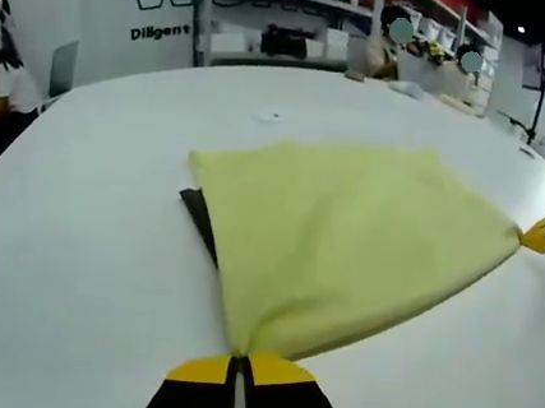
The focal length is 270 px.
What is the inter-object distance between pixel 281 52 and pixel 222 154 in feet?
6.579

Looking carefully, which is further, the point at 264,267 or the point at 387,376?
the point at 264,267

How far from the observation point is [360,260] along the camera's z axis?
0.175 meters

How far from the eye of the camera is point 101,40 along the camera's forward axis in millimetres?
1687

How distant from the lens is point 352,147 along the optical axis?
340 millimetres

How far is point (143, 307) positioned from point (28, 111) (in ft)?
5.697

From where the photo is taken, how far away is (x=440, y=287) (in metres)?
0.164

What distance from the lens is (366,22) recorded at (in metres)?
2.309

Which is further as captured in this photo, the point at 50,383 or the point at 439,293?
the point at 439,293

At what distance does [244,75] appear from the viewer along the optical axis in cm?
71.9

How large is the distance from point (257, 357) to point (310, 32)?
3.092m

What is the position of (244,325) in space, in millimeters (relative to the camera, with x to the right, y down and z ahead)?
(-13, 61, 126)

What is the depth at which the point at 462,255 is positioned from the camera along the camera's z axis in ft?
0.638

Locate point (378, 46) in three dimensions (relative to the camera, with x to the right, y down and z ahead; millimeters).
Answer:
(745, -1092, 1537)

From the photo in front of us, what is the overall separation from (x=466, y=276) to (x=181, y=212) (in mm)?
241

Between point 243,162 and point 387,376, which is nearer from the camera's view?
point 387,376

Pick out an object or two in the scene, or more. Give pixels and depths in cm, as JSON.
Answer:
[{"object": "yellow garment", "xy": [347, 241], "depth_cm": 18.7}, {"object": "white table", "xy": [45, 286], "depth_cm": 13.1}, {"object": "dark template", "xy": [201, 217], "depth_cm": 19.4}]

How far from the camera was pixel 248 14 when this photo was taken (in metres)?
2.143
